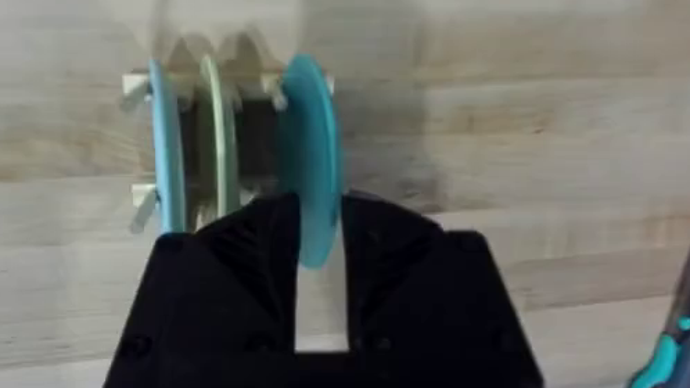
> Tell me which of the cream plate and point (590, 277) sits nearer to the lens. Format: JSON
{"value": "cream plate"}
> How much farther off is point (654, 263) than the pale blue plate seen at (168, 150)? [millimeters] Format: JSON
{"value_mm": 210}
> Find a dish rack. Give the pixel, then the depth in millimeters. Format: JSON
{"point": [146, 190], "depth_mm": 316}
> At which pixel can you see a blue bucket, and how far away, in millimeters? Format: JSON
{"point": null, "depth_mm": null}
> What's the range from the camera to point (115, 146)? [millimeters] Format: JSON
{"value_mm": 315}
